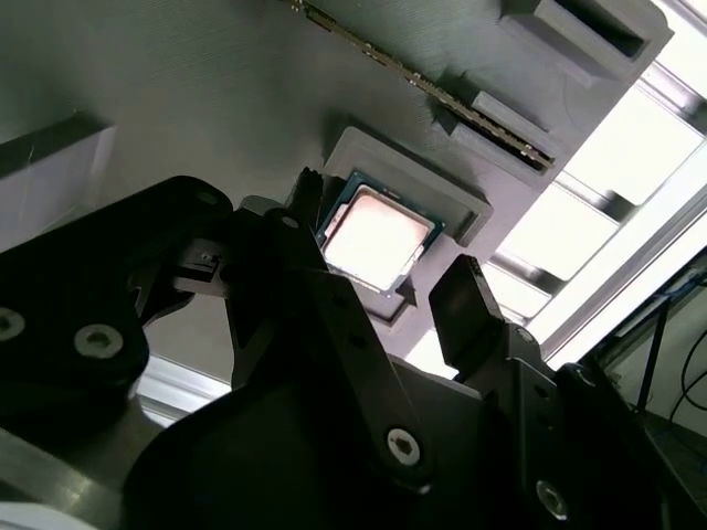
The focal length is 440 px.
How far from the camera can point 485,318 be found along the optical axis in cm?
12.5

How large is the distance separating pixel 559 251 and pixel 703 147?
0.060 metres

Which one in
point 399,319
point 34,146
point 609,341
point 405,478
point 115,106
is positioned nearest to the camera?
point 405,478

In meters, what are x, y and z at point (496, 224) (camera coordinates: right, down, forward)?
(0.054, -0.014, 0.164)

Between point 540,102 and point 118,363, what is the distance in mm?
141

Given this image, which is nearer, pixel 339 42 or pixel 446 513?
pixel 446 513

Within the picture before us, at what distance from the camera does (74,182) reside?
14.2 centimetres

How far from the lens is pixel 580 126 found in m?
0.146

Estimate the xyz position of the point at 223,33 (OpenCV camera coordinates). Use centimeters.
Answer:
(-3.9, -7.0, 13.3)

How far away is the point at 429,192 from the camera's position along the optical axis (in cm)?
14.9

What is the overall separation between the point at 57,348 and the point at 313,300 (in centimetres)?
4.2

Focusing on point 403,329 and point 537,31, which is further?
point 403,329

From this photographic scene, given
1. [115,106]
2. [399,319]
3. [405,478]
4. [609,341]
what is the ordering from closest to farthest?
[405,478], [115,106], [399,319], [609,341]

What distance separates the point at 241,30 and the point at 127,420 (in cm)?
11.7

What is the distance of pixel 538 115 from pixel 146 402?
0.734ft

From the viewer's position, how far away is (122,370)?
62 mm

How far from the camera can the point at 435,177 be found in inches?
5.67

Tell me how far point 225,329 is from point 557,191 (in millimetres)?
147

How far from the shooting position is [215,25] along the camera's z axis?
132mm

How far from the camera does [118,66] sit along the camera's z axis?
0.452 ft

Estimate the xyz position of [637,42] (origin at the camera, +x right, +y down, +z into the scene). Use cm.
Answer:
(7.5, -5.8, 11.3)

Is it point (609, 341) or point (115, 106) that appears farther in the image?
point (609, 341)

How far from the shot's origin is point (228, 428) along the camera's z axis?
62 millimetres
